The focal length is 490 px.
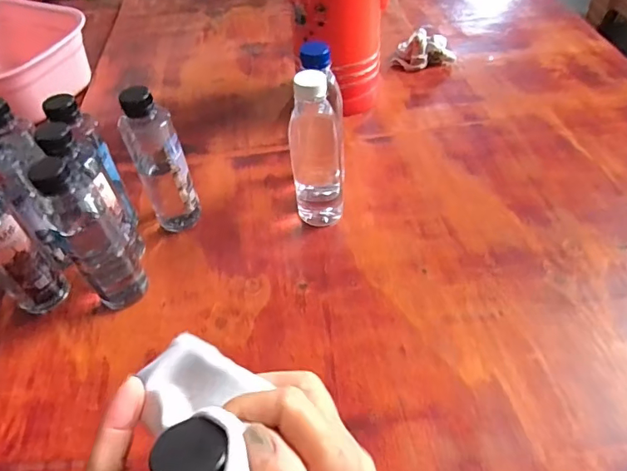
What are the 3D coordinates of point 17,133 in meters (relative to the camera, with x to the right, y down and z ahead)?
(-0.314, -0.108, 0.515)

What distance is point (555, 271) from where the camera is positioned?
1.688 ft

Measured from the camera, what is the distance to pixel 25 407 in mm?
451

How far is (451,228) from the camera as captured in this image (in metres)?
0.571

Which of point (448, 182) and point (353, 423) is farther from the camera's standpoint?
point (448, 182)

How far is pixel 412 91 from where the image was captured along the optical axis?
769 mm

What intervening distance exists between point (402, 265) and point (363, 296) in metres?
0.060

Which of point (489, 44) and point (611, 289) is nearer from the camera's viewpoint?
point (611, 289)

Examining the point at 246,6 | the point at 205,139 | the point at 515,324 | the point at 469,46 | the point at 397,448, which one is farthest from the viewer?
the point at 246,6

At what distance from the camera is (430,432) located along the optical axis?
41.2 centimetres

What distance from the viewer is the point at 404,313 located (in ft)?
1.621

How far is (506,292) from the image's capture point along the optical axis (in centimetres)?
50.1

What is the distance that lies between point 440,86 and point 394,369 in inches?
19.78

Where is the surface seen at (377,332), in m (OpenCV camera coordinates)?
(0.063, 0.096, 0.482)

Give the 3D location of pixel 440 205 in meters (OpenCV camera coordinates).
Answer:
(0.156, -0.037, 0.597)

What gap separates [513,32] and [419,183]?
0.461m

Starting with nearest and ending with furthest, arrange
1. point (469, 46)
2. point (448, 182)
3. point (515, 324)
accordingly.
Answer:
point (515, 324), point (448, 182), point (469, 46)

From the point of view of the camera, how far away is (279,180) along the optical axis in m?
0.647

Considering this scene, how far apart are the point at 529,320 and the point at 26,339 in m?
0.513

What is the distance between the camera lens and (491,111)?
0.713 m

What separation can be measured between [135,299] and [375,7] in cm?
50.2

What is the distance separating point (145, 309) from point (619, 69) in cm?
77.6

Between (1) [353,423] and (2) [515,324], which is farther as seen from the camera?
(2) [515,324]
